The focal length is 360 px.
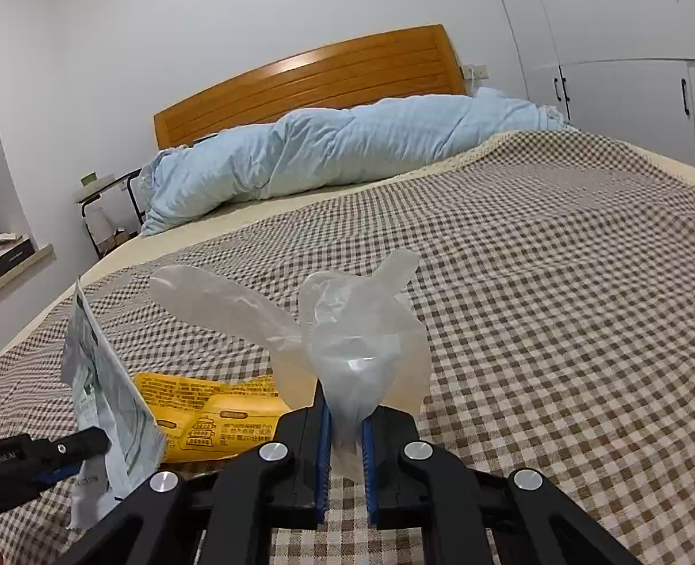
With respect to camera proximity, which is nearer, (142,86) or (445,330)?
(445,330)

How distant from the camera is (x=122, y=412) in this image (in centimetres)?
18.5

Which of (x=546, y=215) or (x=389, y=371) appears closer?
(x=389, y=371)

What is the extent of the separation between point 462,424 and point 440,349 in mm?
74

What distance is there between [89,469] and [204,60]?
2.180 meters

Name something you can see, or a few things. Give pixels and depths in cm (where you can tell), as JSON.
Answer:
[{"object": "wooden headboard", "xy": [308, 78], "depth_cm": 169.8}, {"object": "yellow wrapper", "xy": [210, 417], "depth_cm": 20.1}, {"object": "small side table", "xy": [95, 189], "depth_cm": 161.9}, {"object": "rolled light blue duvet", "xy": [348, 152], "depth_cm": 82.6}, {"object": "knotted clear plastic bag", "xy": [348, 348]}]

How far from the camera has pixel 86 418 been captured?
0.640 feet

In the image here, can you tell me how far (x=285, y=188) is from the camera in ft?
3.173

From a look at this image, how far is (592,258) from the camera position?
29.0cm

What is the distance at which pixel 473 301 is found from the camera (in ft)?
0.958

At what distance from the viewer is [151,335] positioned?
406mm

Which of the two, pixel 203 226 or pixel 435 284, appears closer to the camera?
pixel 435 284

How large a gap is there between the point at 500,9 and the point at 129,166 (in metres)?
2.524

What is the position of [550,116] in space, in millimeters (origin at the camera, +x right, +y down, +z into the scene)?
(523, -433, 734)

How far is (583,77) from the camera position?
115.6cm

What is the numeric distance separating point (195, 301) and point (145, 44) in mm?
2409

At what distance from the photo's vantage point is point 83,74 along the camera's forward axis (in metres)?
1.578

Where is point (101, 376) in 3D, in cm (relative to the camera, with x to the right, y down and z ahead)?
(-17.1, 6.4, 19.7)
